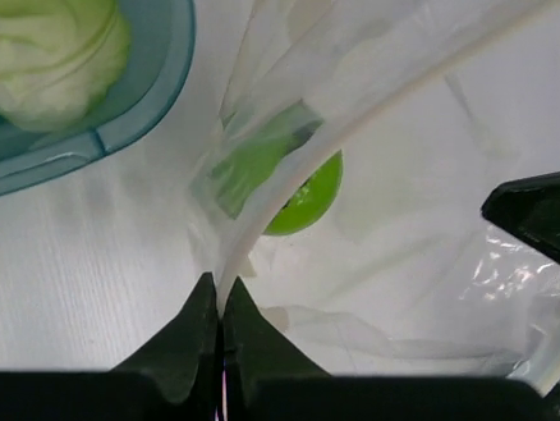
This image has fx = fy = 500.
Prompt: What's the camera's distance to the spot at pixel column 532, row 172?
1. 60 cm
2. 38 cm
Response: 1.

Prompt: What's the camera's distance to the spot at pixel column 523, row 220?
1. 37 cm
2. 18 cm
3. 153 cm
4. 75 cm
Response: 2.

Prompt: What's the camera's distance to the spot at pixel column 411, row 288?
1. 50 cm
2. 28 cm
Response: 1.

Prompt: What's the camera's distance to the translucent blue tray at pixel column 10, row 166?
1. 13 cm
2. 24 cm
Response: 2.

Prompt: What's the camera's distance to the spot at pixel column 377, row 261?
1. 89 cm
2. 47 cm
Response: 2.

Prompt: What's the camera's distance to the spot at pixel column 518, row 158?
1. 58 cm
2. 27 cm
3. 12 cm
4. 6 cm
Response: 1.

